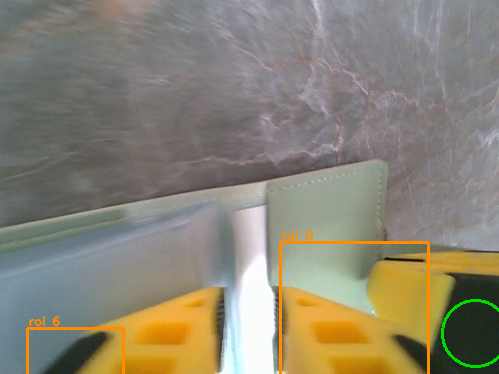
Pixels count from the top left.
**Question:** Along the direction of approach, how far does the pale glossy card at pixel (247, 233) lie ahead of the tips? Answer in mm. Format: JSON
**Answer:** {"estimate_mm": 18}

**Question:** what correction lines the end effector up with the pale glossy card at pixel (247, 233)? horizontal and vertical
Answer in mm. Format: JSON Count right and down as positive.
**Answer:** {"right_mm": -1, "down_mm": -13}

